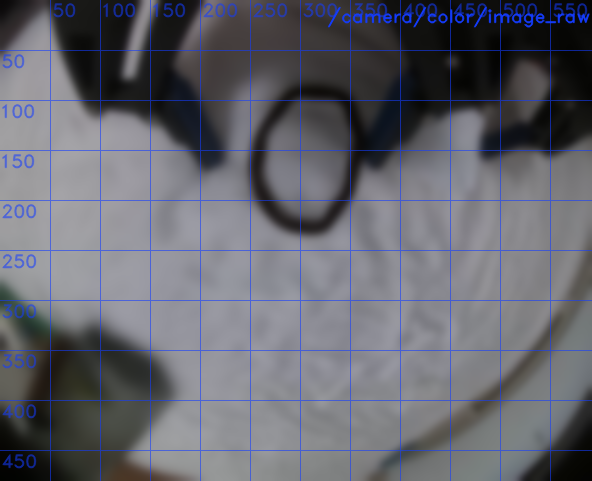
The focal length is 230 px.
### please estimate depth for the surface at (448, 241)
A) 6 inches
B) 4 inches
A

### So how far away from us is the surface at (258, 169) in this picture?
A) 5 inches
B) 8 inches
A

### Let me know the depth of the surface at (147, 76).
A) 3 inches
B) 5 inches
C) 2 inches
C

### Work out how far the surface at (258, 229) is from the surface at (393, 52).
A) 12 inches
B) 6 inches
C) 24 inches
B

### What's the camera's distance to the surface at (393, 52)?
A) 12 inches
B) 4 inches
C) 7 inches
B

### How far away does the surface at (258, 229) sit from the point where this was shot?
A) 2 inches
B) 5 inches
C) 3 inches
B

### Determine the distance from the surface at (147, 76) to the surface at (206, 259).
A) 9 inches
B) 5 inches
B

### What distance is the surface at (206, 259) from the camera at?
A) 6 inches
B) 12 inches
A

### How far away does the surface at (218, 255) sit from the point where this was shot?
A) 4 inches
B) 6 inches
B

